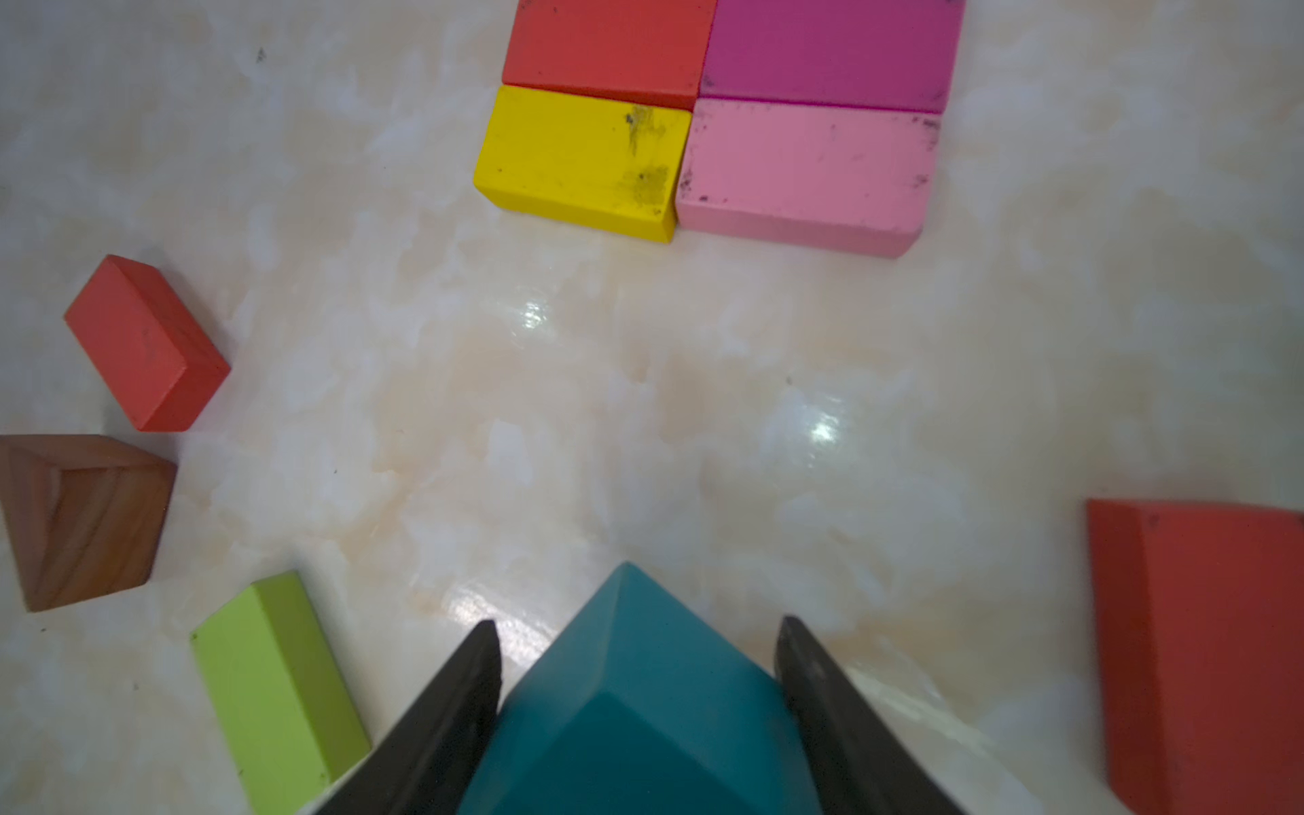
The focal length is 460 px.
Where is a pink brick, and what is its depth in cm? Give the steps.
Pixel: (794, 174)
Edge pixels: (685, 155), (930, 188)
Size in the image = sqrt((930 - 685)^2 + (188 - 155)^2) = 247 px
Actual size: about 6.0 cm
Distance from the camera = focal length * actual size / size in the image = 460 * 6.0 / 247 = 11.2 cm
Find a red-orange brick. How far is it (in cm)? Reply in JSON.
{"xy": [151, 352], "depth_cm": 15.7}
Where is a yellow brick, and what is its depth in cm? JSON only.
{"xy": [581, 159], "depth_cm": 12.9}
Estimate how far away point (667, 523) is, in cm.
12.9
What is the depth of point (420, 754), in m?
0.066
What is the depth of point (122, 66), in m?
0.197
